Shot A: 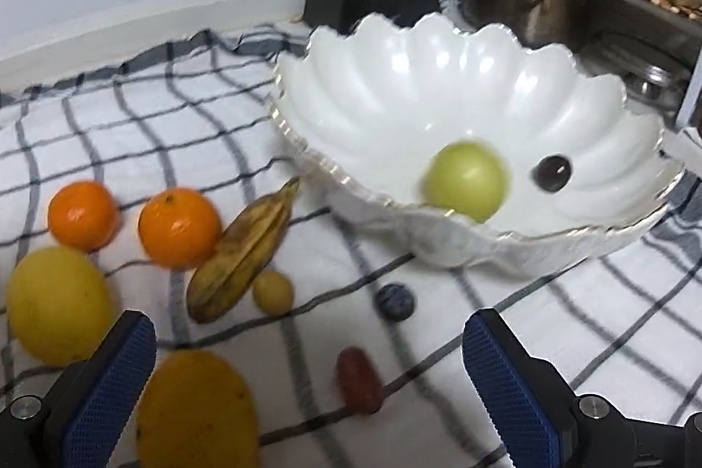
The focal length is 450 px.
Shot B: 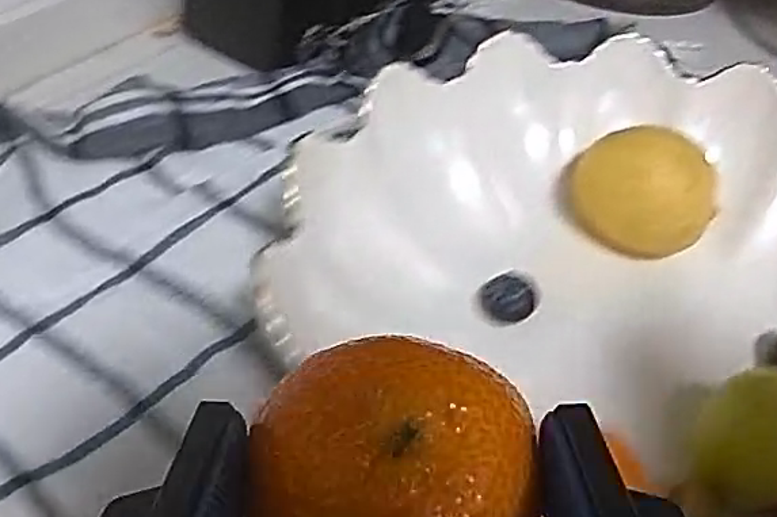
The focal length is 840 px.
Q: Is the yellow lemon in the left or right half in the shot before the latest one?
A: left
